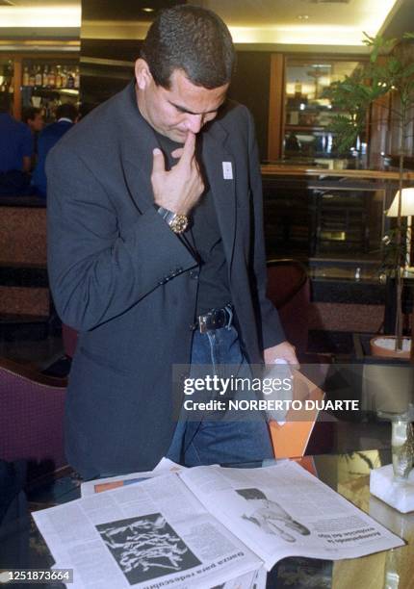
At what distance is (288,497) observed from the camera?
4.18 feet

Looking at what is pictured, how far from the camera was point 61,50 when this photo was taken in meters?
10.0

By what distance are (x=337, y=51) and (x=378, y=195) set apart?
5.46 meters

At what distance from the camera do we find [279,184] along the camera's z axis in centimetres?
529

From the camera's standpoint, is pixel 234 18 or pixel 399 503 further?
pixel 234 18

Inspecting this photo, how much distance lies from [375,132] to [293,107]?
1.15 m

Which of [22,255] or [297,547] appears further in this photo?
[22,255]

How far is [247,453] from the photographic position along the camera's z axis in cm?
171

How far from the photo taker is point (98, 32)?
5598mm

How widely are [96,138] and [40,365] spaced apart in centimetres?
356

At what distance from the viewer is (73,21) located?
972 centimetres

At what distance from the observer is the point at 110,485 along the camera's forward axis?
1.33 metres

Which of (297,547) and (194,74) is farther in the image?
(194,74)

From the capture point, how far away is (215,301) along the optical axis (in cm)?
167

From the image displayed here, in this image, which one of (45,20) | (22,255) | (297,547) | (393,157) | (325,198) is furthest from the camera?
(45,20)

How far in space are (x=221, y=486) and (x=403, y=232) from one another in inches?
125

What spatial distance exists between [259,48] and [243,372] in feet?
28.2

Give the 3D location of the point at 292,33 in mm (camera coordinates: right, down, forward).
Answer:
(1107, -3397, 9484)

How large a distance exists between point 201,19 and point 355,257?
3801 millimetres

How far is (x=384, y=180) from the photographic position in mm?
4820

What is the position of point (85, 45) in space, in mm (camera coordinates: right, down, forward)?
(-939, -1918, 5625)

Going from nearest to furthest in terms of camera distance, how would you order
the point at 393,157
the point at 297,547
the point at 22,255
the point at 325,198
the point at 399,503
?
the point at 297,547 < the point at 399,503 < the point at 325,198 < the point at 22,255 < the point at 393,157

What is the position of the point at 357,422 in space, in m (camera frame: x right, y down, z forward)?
(0.80, 0.67, 3.86)
